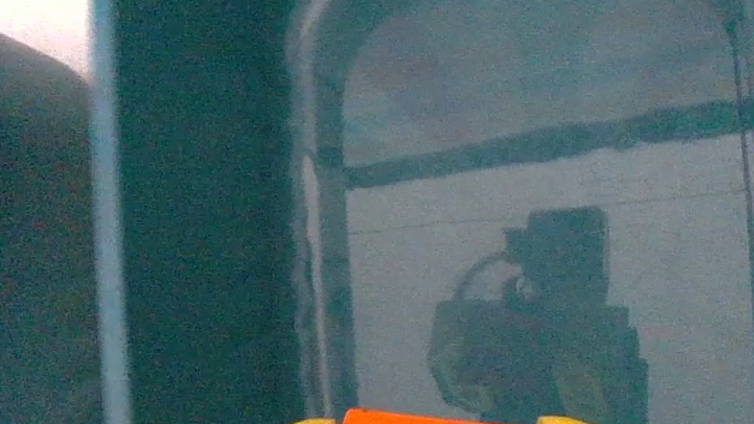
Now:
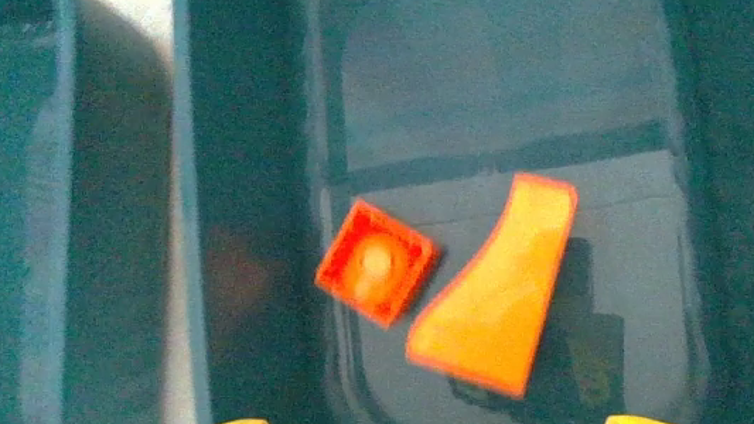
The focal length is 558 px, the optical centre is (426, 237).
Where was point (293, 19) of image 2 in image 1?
[278, 80]
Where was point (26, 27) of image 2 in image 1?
out of view
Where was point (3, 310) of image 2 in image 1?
out of view
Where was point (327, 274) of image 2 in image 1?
out of view
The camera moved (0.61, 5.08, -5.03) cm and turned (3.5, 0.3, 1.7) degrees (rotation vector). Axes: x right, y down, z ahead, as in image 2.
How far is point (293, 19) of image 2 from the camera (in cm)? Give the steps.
In image 1: (278, 80)
Lens distortion: small
Corrected for the turn = (278, 80) rotated by (-3.5, -0.3, -1.7) degrees = (273, 120)
Disparity in y = 120 - 19 = 101 px
Pixels from centre = 120 - 237 = -117 px
Depth = (focal length * move down - pixels from centre * move ahead) / disparity = (558 * 5.08 - (-117) * (-5.03)) / 101 = (2834.64 - 588.51) / 101 = 2246.13 / 101 = 22.2 cm
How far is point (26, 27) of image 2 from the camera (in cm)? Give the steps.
In image 1: out of view, so can't triangulate
Estimated depth ~ 24.3 cm
